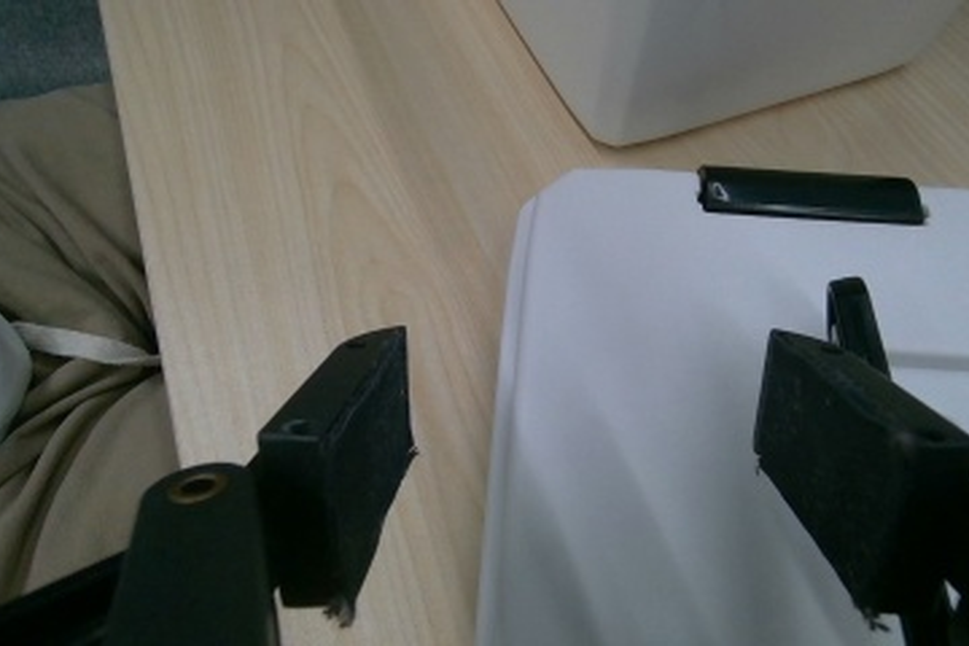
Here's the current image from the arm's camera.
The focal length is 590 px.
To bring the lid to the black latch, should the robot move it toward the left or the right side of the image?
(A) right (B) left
A
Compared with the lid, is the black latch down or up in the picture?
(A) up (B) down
A
